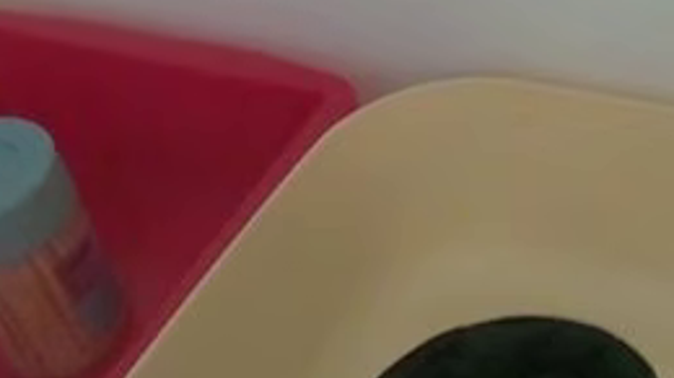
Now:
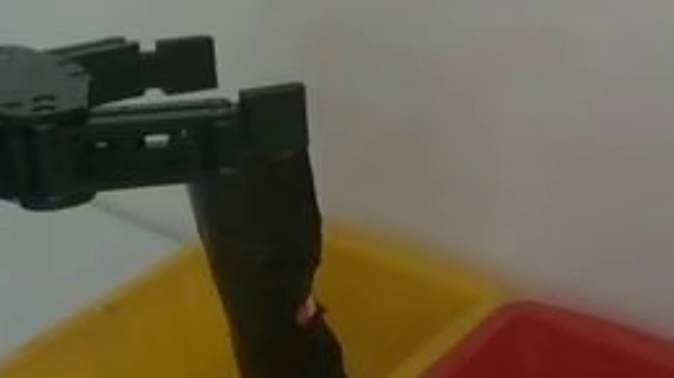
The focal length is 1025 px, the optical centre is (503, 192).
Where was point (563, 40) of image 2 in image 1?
out of view
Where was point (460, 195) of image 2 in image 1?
out of view
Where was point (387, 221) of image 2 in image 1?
out of view
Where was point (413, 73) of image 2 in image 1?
out of view
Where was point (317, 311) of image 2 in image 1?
out of view
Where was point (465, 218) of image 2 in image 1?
out of view
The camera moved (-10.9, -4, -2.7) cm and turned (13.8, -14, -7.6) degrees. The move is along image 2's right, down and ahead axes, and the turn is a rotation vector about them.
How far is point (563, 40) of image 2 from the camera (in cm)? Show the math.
Match in image 1: out of view, so can't triangulate
Depth by eye ≈ 42.2 cm
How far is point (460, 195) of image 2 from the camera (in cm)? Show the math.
Match in image 1: out of view, so can't triangulate
Depth by eye ≈ 50.5 cm
